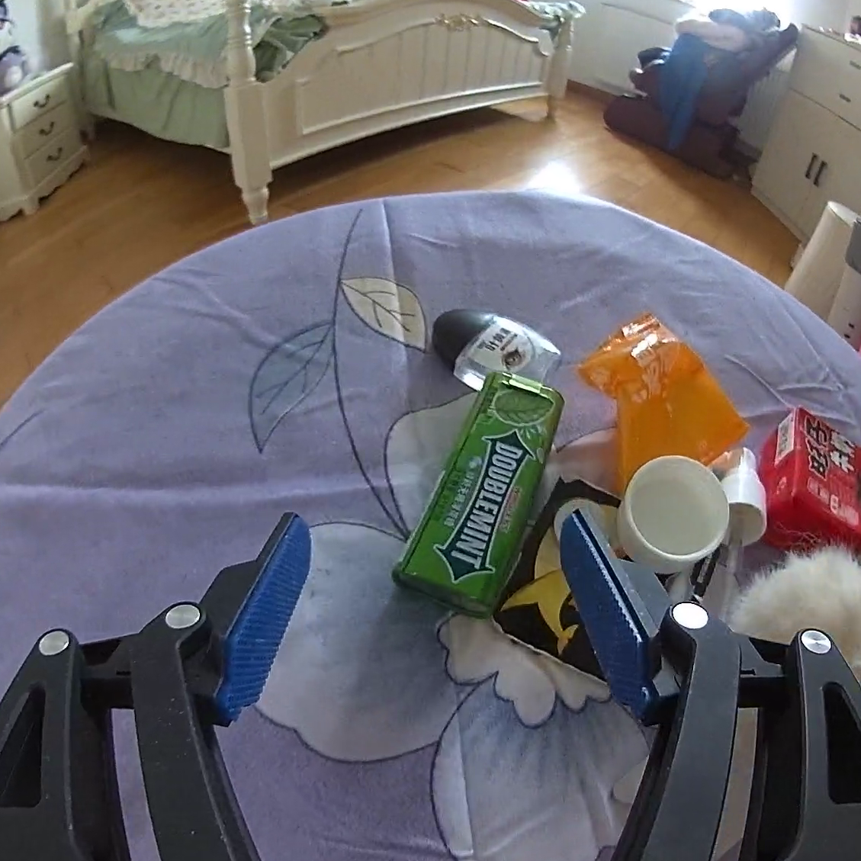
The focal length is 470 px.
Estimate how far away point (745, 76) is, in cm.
150.6
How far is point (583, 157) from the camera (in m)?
1.77
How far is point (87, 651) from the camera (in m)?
0.06
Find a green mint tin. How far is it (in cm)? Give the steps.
Location: (480, 495)
Edge pixels: (443, 470), (532, 511)
Size in pixels = sqrt((532 - 443)^2 + (511 - 470)^2) = 98 px
Actual size ≈ 3.1 cm
Distance from the camera = focal length * actual size / size in pixels = 470 * 3.1 / 98 = 14.9 cm
